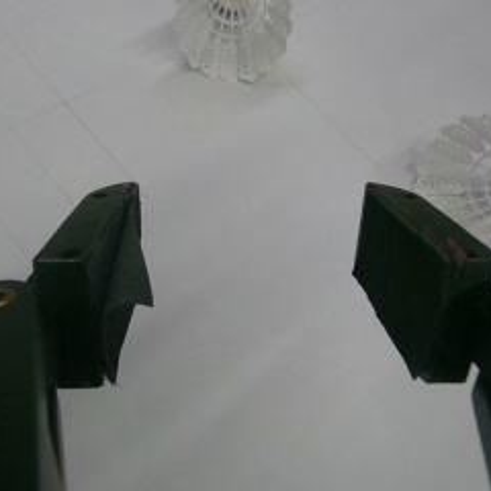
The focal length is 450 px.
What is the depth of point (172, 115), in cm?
24.3
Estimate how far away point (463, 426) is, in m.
0.202
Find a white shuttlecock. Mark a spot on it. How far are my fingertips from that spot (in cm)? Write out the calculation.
Where the fingertips would meet: at (249, 226), depth ~ 10.8 cm
White shuttlecock: at (234, 31), depth ~ 27.1 cm
Ahead = object depth - fingertip depth = 27.1 - 10.8 = 16.3 cm
Right of the fingertips ~ -0.2 cm
Down from the fingertips ~ -12.7 cm
Distance = sqrt(ahead**2 + right**2 + down**2) = sqrt(16.3**2 + (-0.2)**2 + (-12.7)**2) = 20.7 cm
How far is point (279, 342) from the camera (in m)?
0.201
